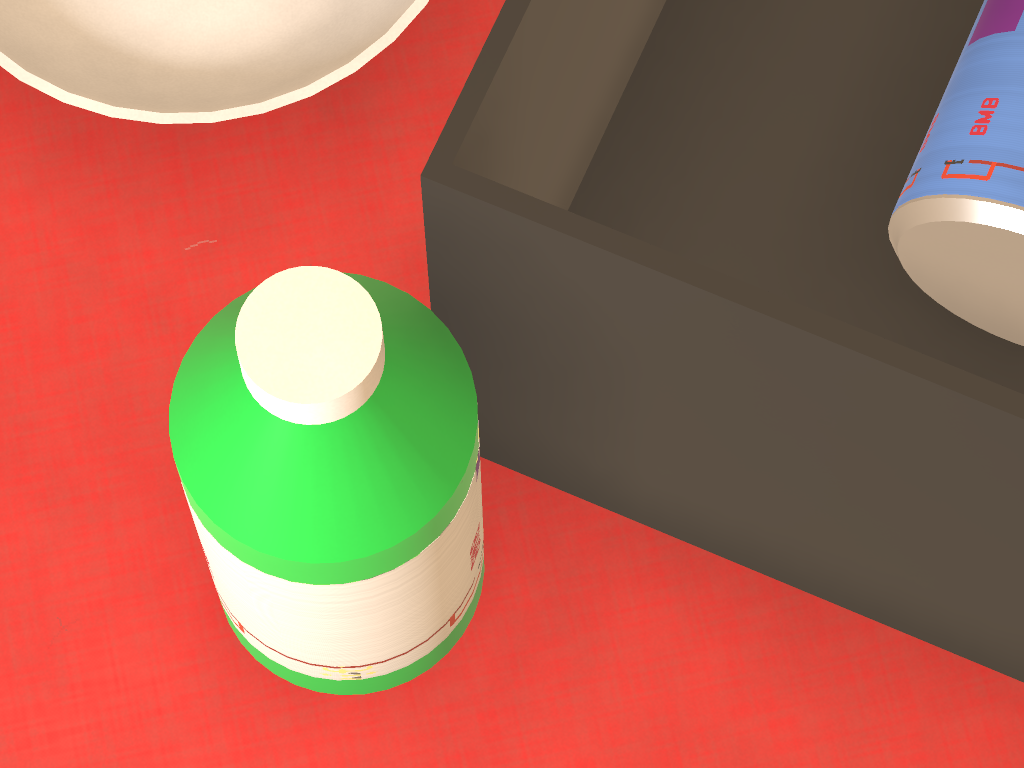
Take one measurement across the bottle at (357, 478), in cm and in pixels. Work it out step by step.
True size ≈ 6.7 cm
Endpoints: (183, 486), (480, 473)
Size in the image = √((480 - 183)² + (486 - 473)²) = 297 px
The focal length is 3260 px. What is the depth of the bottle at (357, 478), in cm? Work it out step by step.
Distance = focal length · true size / size in the image = 3260 · 6.7 / 297 = 73.5 cm
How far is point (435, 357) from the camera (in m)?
0.701
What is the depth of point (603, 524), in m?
0.820
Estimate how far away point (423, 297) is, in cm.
84.1
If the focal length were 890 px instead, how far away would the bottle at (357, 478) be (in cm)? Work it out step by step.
Distance = focal length · true size / size in the image = 890 · 6.7 / 297 = 20.1 cm
